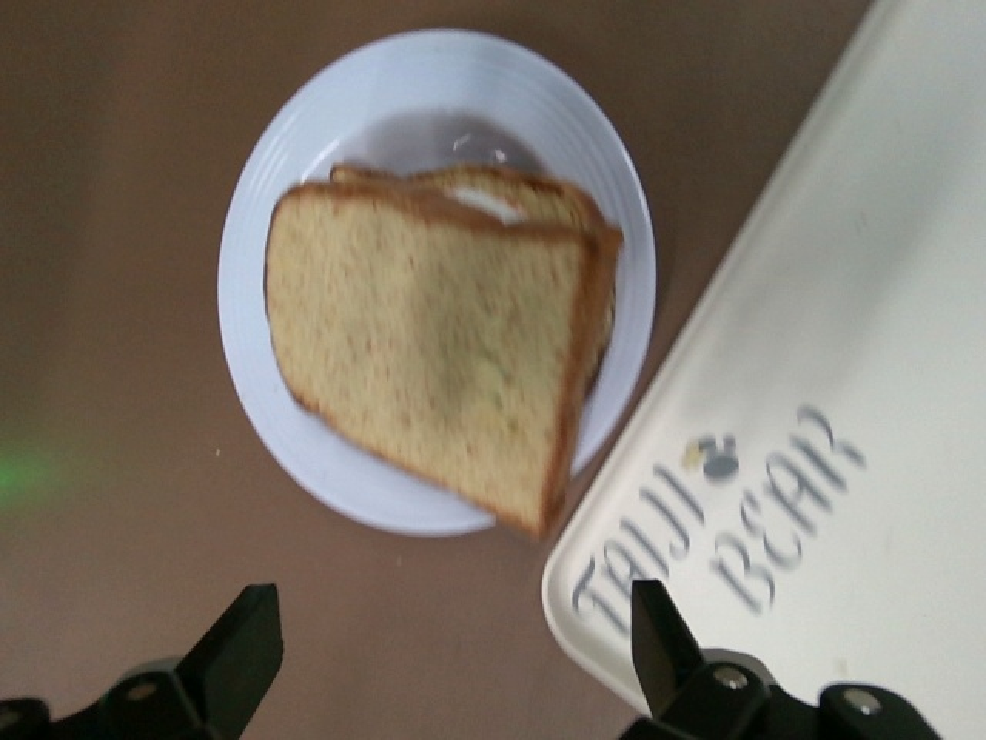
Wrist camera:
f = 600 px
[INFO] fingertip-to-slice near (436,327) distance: 94 mm
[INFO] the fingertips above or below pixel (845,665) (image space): above
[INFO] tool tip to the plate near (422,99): 209 mm
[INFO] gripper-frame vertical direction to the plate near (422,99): up
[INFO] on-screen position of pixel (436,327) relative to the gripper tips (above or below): above
